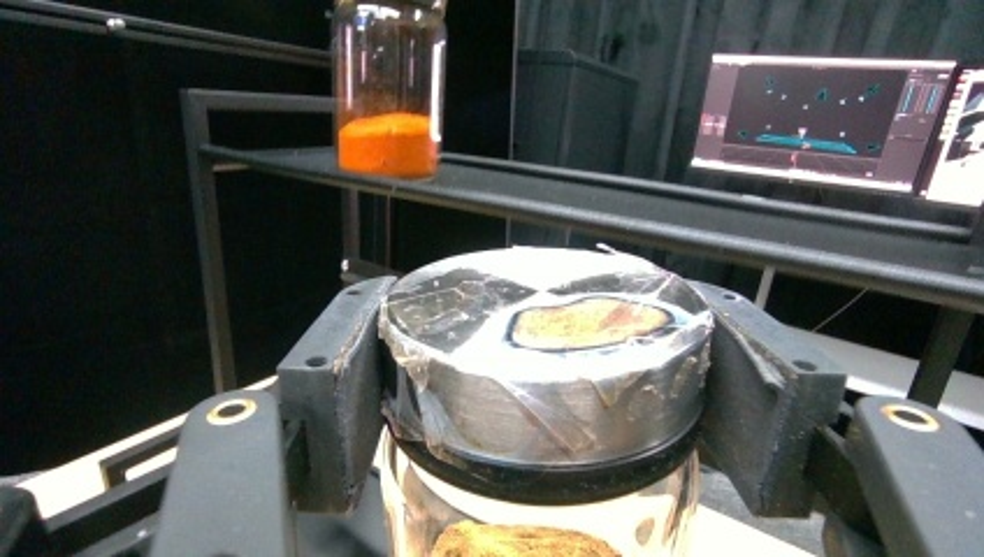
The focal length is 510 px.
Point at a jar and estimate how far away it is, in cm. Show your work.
Location: (391, 38)
Edges: (335, 89), (442, 89)
Apparent size = 442 − 335 = 107 px
Actual size ≈ 5.1 cm
Distance from the camera = focal length × actual size / apparent size = 510 × 5.1 / 107 = 24.3 cm
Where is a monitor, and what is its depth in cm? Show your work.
Location: (815, 121)
Edges: (818, 182), (828, 59)
Apparent size = √((828 − 818)² + (182 − 59)²) = 123 px
Actual size ≈ 34.4 cm
Distance from the camera = focal length × actual size / apparent size = 510 × 34.4 / 123 = 142.6 cm
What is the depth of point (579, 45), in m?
2.032
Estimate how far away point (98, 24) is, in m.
0.845
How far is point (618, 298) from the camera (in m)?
0.090
